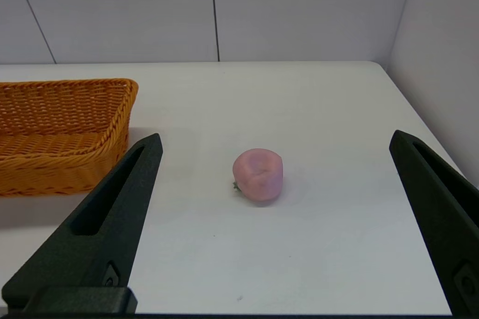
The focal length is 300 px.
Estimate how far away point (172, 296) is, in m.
0.283
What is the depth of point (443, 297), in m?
0.271
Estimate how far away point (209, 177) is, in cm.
40.9
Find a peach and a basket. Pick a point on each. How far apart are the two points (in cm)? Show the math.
Peach: pixel (258, 174), depth ≈ 34.4 cm
Basket: pixel (39, 134), depth ≈ 48.1 cm
Gap in the image plane ≈ 35.3 cm
Depth gap = 48.1 - 34.4 = 13.7 cm
Distance = √(gap in the image plane² + depth gap²) = √(35.3² + 13.7²) = 37.9 cm
